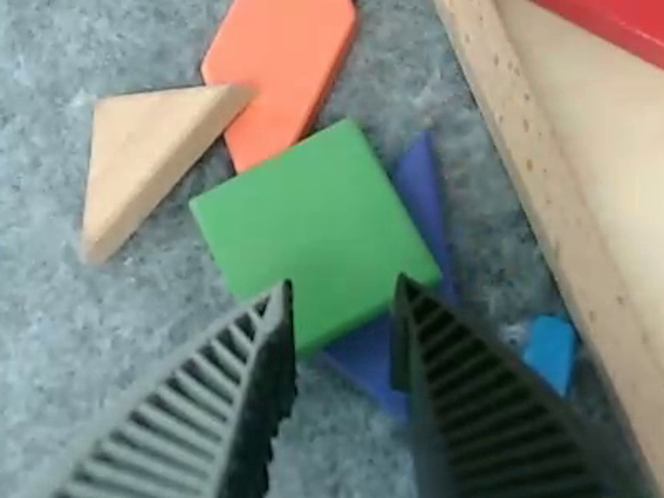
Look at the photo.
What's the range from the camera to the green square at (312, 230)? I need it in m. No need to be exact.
Its depth is about 0.14 metres.

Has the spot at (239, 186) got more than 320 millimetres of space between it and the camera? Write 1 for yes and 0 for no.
0

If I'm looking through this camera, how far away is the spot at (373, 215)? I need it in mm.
136 millimetres.

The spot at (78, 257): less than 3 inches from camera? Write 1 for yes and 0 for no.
0

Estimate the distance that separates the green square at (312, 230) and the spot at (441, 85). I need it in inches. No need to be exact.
Roughly 2 inches in a straight line.

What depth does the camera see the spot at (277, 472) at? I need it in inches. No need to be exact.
I'd estimate 6 inches.

